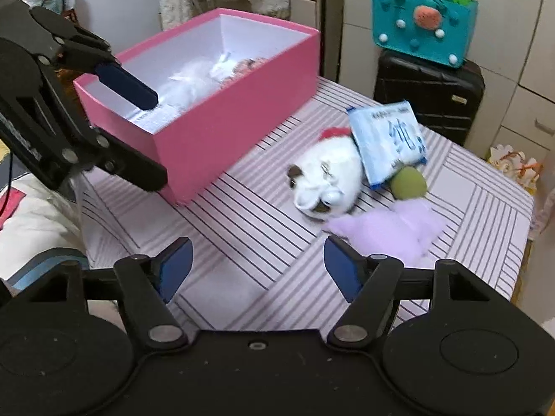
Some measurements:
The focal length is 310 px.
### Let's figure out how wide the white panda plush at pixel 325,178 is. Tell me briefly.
Around 7.4 cm across.

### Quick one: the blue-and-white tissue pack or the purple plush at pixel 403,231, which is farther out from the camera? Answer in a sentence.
The blue-and-white tissue pack is deeper.

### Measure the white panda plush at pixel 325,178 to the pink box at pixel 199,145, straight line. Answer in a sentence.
I'd say 13.3 cm.

